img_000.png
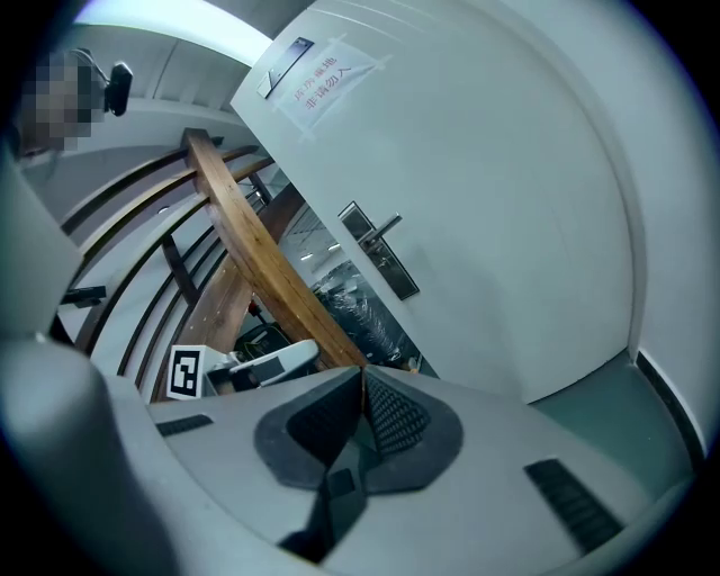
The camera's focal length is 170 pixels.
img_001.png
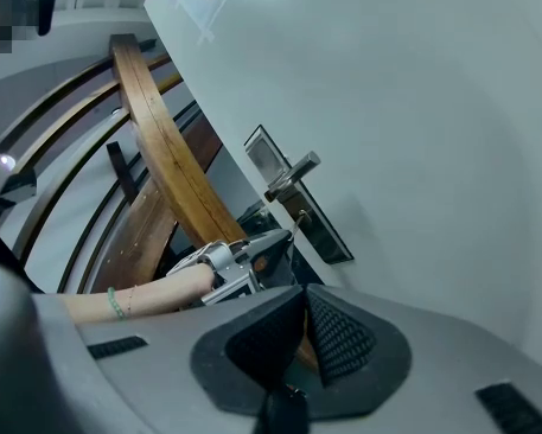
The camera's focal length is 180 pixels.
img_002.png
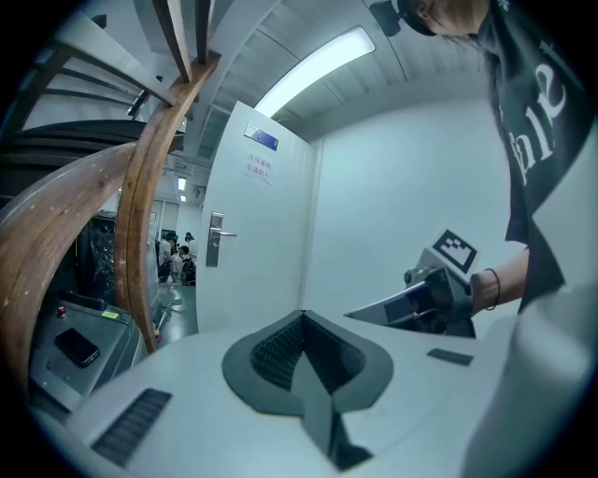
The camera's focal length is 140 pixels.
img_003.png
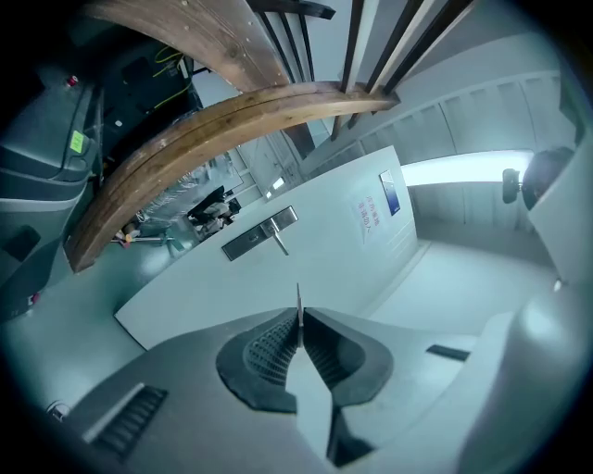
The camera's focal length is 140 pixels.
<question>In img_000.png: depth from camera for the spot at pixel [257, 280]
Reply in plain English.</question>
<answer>Relative to the camera, the spot at pixel [257, 280] sits at a depth of 67.6 cm.</answer>
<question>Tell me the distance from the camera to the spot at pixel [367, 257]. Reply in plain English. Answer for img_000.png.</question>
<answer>In camera coordinates, the spot at pixel [367, 257] has a depth of 53.0 cm.</answer>
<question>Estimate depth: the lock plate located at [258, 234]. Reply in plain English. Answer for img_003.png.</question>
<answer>The camera sees the lock plate located at [258, 234] at a depth of 57.2 cm.</answer>
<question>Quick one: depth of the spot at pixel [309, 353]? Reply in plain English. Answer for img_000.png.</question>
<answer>The spot at pixel [309, 353] is at a depth of 18.9 cm.</answer>
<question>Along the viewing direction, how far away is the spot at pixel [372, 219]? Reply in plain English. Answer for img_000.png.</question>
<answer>The spot at pixel [372, 219] appears at a camera distance of 47.9 cm.</answer>
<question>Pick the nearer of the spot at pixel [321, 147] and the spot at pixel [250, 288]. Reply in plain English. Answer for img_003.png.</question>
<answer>Depth-wise, of the spot at pixel [321, 147] and the spot at pixel [250, 288], the nearer is the spot at pixel [250, 288].</answer>
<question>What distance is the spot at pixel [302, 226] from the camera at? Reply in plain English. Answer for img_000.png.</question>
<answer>The estimated depth of the spot at pixel [302, 226] from the camera is 340.0 cm.</answer>
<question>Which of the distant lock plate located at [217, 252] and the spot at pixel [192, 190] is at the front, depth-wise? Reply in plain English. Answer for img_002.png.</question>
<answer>The nearer to the camera, of the distant lock plate located at [217, 252] and the spot at pixel [192, 190], is the distant lock plate located at [217, 252].</answer>
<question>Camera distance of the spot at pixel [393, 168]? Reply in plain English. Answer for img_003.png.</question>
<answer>From the look of it, the spot at pixel [393, 168] is 79.8 cm from the camera.</answer>
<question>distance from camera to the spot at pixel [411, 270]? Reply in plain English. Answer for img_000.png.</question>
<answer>Looking through the camera, the spot at pixel [411, 270] is about 50.0 cm away.</answer>
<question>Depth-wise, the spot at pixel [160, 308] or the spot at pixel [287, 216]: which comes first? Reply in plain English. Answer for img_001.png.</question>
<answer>In the comparison between the spot at pixel [160, 308] and the spot at pixel [287, 216], the closer to the camera is the spot at pixel [160, 308].</answer>
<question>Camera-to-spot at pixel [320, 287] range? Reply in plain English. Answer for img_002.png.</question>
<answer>The depth of the spot at pixel [320, 287] is 121.5 cm.</answer>
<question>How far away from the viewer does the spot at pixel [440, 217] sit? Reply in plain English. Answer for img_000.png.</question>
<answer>The distance between the lens and the spot at pixel [440, 217] is 41.2 cm.</answer>
